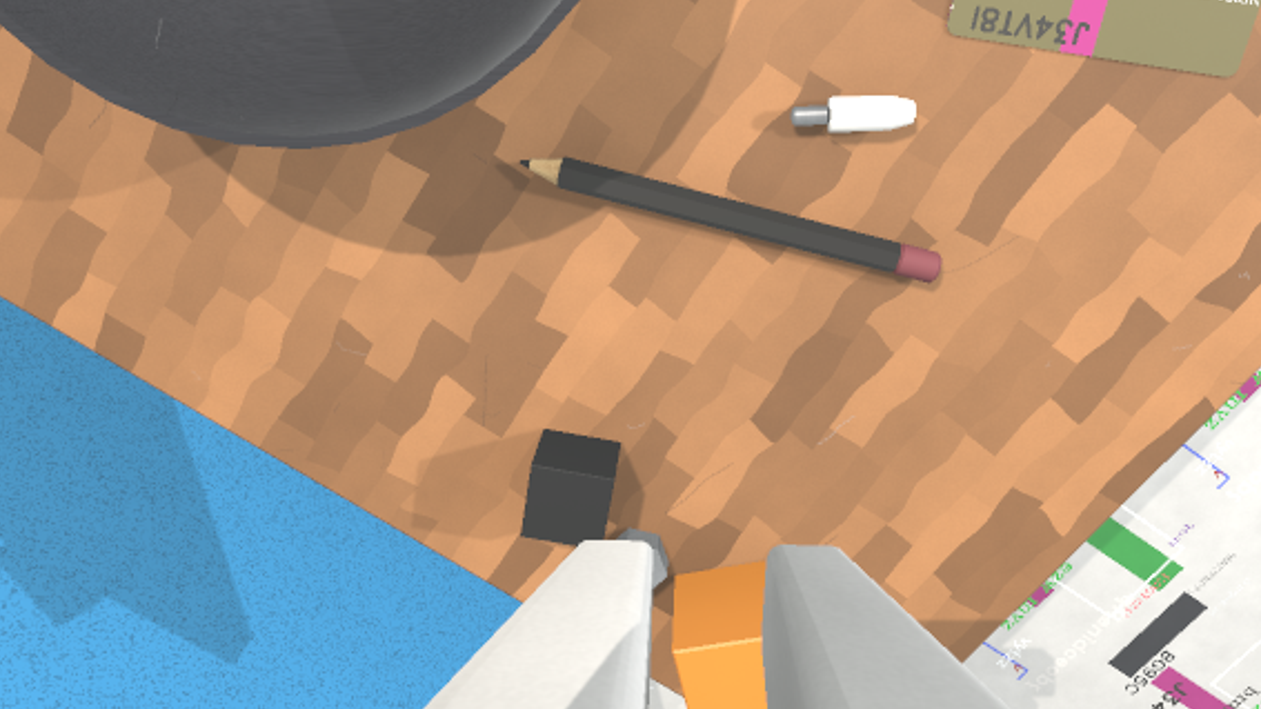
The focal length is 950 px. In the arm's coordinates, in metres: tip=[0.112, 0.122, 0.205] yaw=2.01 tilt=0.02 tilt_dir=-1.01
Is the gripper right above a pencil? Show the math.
Pencil: pixel (739, 216)
Going straight down, the gripper lands at: (702, 215)
Gap right in the picture ≈ 0.011 m
Gap up in the picture ≈ 0.000 m
Picture right, in the arm's axes = (cos(yaw), sin(yaw)) = (cos(2.01), sin(2.01)) = (-0.425, 0.905)
Picture up, in the arm's axes = (-sin(yaw), cos(yaw)) = (-0.905, -0.425)
Move = gap right × picture right + gap up × picture up = 0.011 × (-0.425, 0.905) + 0.000 × (-0.905, -0.425) = (-0.005, 0.010) m
New position = tip + move = (0.112, 0.122) + (-0.005, 0.010) = (0.107, 0.132) m
Length of the move = √((-0.005)² + 0.010²) = 0.011 m
Lined up (within 0.02 m)? 0.011 < 0.02, so yes
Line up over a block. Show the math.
Block: pixel (570, 487)
Going straight down, the gripper lands at: (702, 215)
Gap right in the picture ≈ -0.039 m
Gap up in the picture ≈ -0.086 m
Picture right, in the arm's axes = (cos(yaw), sin(yaw)) = (cos(2.01), sin(2.01)) = (-0.425, 0.905)
Picture up, in the arm's axes = (-sin(yaw), cos(yaw)) = (-0.905, -0.425)
Move = gap right × picture right + gap up × picture up = -0.039 × (-0.425, 0.905) + (-0.086) × (-0.905, -0.425) = (0.094, 0.001) m
New position = tip + move = (0.112, 0.122) + (0.094, 0.001) = (0.206, 0.123) m
Length of the move = √(0.094² + 0.001²) = 0.094 m
Lined up before moving (within 0.02 m)? 0.094 ≥ 0.02, so no
